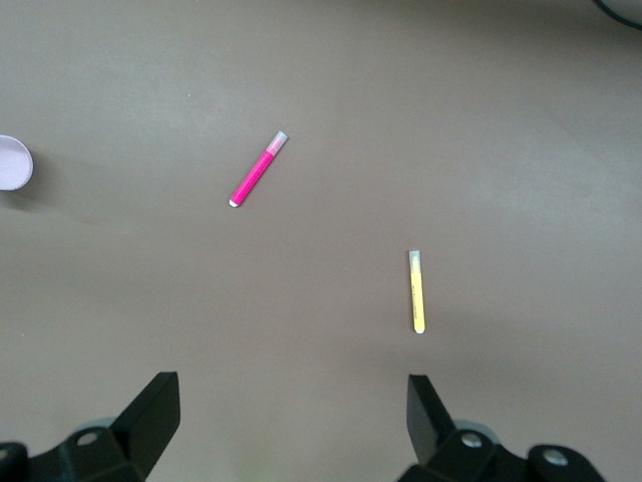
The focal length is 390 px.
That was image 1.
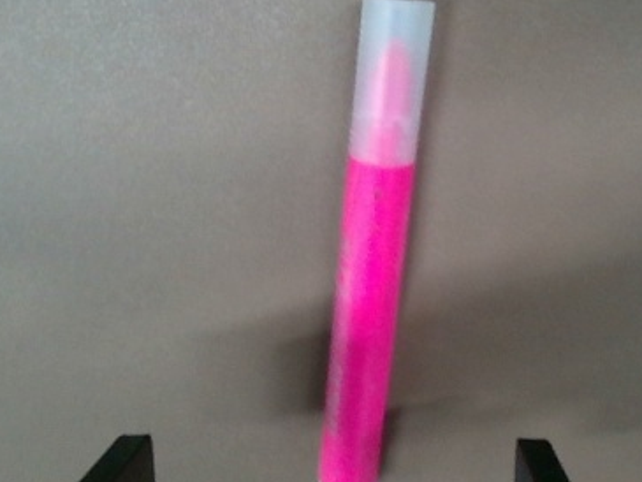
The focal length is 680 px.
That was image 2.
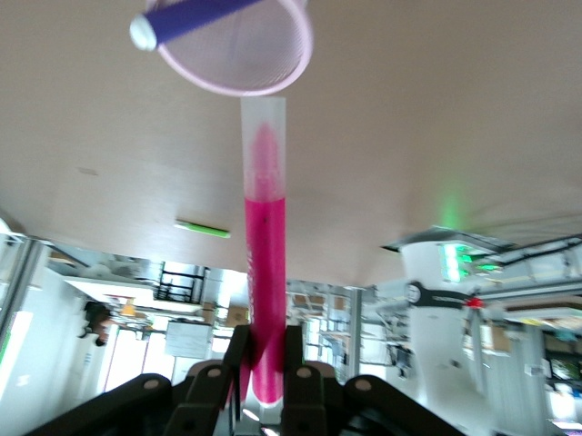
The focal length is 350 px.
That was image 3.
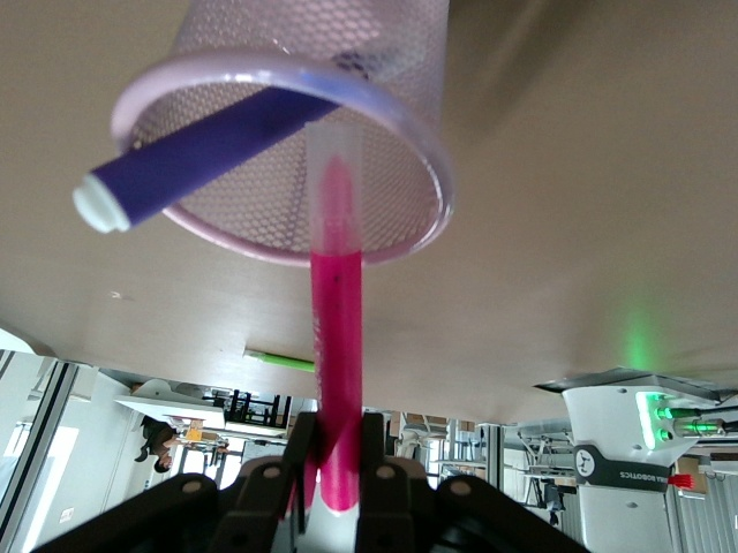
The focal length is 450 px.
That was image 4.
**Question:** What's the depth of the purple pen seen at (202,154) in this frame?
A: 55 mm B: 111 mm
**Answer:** B

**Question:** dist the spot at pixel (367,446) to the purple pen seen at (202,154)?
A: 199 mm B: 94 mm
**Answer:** B

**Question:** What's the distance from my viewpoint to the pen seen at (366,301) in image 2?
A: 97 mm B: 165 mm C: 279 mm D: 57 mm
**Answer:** B

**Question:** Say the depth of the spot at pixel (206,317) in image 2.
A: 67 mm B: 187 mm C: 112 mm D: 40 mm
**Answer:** B

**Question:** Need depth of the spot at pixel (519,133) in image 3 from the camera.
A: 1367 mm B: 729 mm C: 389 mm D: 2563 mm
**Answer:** C

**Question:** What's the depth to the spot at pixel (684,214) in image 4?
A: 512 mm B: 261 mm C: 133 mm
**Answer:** B

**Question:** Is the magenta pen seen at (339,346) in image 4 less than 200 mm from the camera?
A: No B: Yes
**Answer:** B

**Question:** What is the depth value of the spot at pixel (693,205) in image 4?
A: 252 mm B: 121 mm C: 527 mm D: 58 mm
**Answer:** A

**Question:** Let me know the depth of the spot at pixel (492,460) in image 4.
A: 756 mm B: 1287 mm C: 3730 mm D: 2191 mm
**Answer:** B

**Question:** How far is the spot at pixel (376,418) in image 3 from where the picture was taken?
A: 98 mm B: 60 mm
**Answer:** A

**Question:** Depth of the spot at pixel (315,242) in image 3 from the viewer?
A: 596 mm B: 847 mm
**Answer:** B

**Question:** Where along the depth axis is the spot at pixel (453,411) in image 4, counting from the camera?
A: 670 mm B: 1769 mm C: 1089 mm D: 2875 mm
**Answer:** C

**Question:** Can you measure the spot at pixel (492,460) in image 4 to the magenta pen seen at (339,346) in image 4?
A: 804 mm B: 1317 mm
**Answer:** B

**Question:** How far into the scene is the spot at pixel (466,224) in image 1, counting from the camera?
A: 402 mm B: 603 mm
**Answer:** B

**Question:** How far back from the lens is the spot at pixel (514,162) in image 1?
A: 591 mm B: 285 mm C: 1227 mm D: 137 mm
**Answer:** A

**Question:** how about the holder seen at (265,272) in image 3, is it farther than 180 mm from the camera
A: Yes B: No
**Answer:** B

